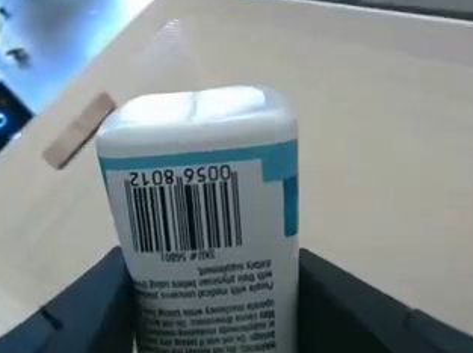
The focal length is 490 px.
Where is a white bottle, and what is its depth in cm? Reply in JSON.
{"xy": [197, 148], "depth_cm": 8.3}
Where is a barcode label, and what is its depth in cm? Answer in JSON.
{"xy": [183, 214], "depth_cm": 8.7}
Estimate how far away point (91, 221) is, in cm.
44.4
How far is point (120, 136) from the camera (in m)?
0.09
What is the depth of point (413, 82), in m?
0.33
